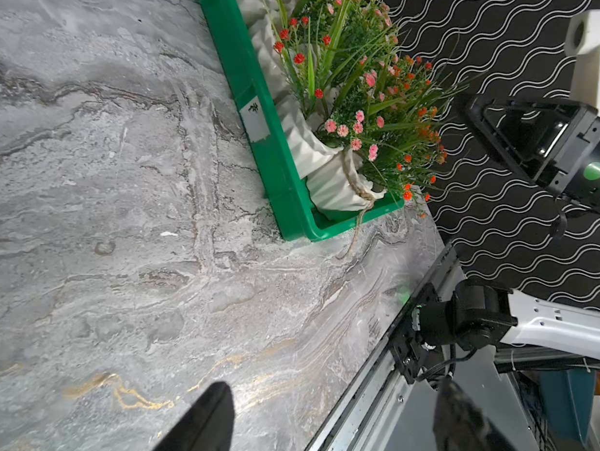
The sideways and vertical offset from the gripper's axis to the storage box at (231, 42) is 12.5 cm left and 8.6 cm up.
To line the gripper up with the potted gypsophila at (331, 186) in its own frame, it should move 0.6 cm left and 5.9 cm down.
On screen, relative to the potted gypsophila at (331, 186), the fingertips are lower.
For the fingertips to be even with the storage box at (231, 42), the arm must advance 37.1 cm.
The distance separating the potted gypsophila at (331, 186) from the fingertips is 31.2 cm.
